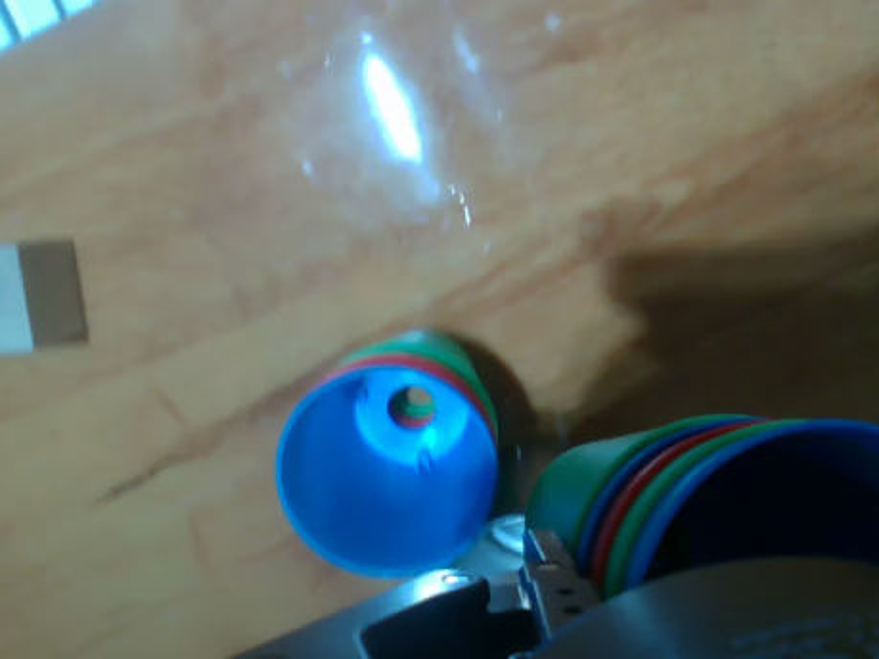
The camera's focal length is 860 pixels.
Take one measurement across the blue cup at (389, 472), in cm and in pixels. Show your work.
True span ≈ 8.0 cm
Opposite edges: (281, 445), (492, 498)
Span in pixels = sqrt((492 - 281)^2 + (498 - 445)^2) = 218 px
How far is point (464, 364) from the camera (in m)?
0.367
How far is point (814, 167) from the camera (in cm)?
39.9
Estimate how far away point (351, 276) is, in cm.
42.4
